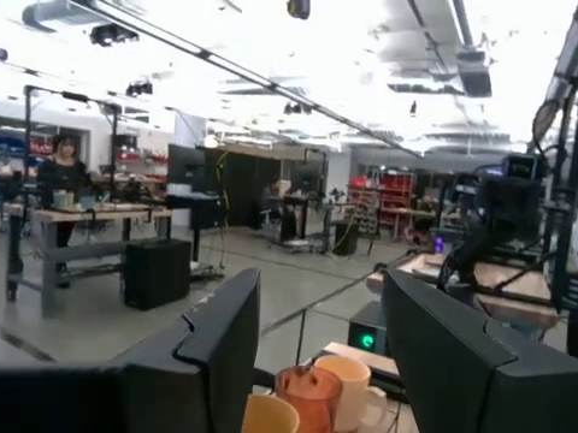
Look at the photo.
> In terms of depth, which comes first from the camera: the point at (413,172) or the point at (369,362)?
In the depth comparison of the point at (413,172) and the point at (369,362), the closer one is the point at (369,362).
> Is the point at (378,245) nearer the camera than the point at (60,168) is?
No
> what depth is the point at (284,101) at
The depth of the point at (284,101) is 19.5 ft.
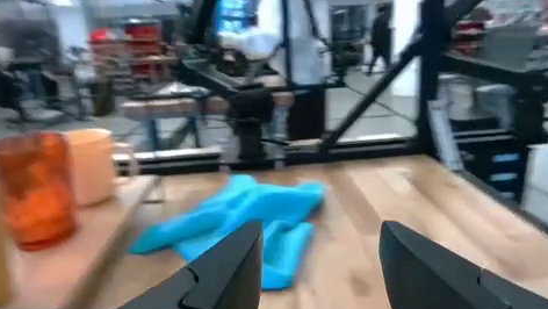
> In terms of depth, which comes first from the camera: the point at (6,142) or the point at (99,192)?
In the depth comparison of the point at (6,142) and the point at (99,192), the closer one is the point at (6,142).
> Is the point at (498,130) nearer the camera than the point at (384,207) is?
No
> what depth is the point at (137,7) at
The depth of the point at (137,7) is 15.5 ft.
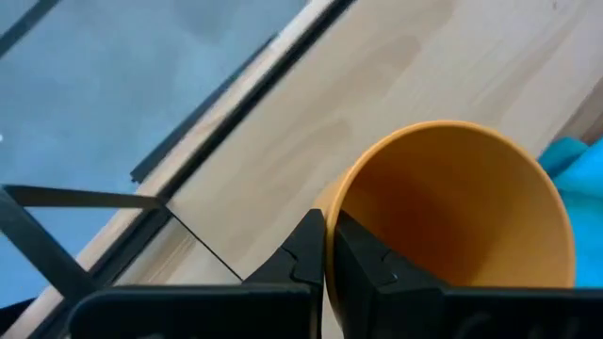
> In terms of depth, which comes first from the camera: the point at (49,155) or the point at (397,232)?
In the depth comparison of the point at (49,155) and the point at (397,232), the closer one is the point at (397,232).
> Is the point at (567,201) nearer the camera than the point at (266,226) is?
No
> what depth is the point at (69,121) at
The depth of the point at (69,121) is 3.7 ft.
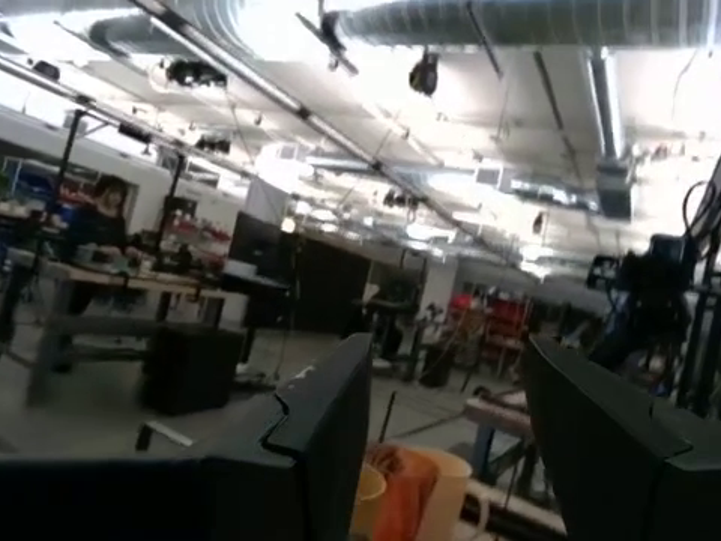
> In terms of depth, which comes first from the camera: the point at (427,266) or the point at (559,116)?
In the depth comparison of the point at (427,266) and the point at (559,116), the closer one is the point at (559,116).
> Is the point at (203,78) nearer the camera than the point at (298,26) is?
No
> what depth is the point at (424,72) at
The depth of the point at (424,72) is 12.6 ft.
